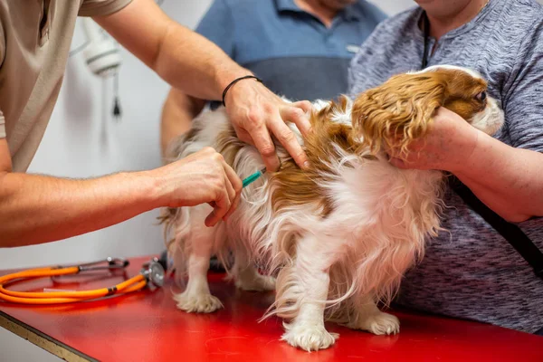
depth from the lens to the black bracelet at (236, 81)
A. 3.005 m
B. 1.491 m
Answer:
B. 1.491 m
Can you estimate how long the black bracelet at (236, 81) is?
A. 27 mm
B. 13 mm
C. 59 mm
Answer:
C. 59 mm
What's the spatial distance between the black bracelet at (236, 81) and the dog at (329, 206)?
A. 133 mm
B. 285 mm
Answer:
B. 285 mm
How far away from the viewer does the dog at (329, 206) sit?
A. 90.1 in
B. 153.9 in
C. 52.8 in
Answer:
C. 52.8 in
